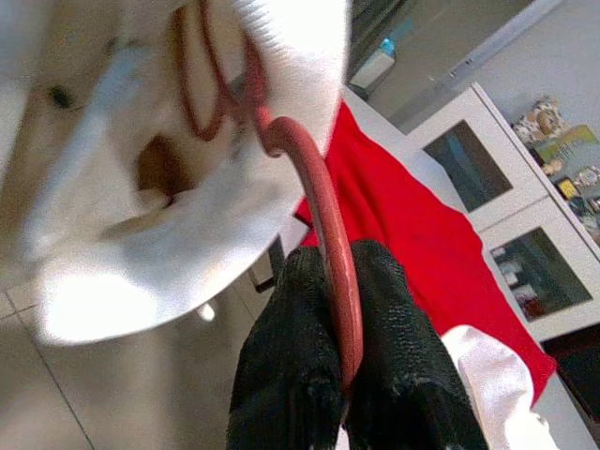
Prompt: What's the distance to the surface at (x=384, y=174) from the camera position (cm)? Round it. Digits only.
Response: 55

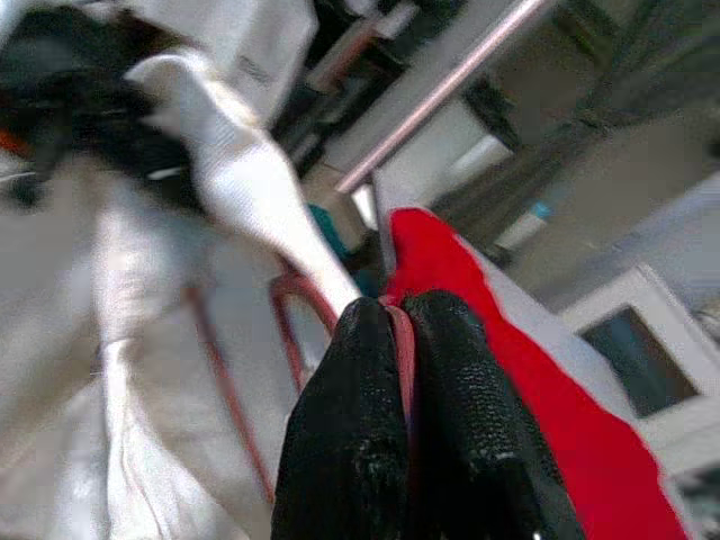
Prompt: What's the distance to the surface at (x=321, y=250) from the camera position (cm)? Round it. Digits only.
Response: 17

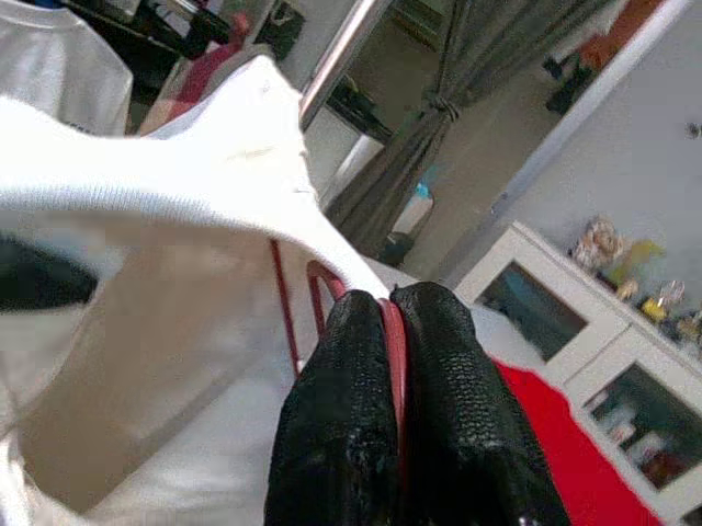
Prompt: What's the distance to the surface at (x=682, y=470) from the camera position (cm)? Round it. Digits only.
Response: 96

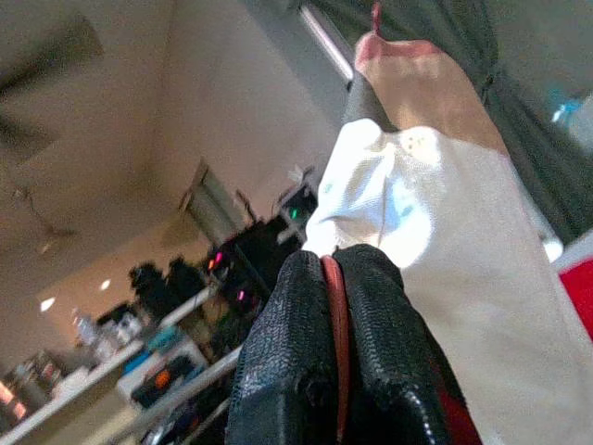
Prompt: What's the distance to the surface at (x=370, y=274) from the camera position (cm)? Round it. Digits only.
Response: 8

